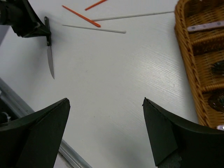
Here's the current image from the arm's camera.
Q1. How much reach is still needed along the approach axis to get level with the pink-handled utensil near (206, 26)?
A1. Approximately 19.7 cm.

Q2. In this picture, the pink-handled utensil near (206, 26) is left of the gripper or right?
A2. Hmm, right.

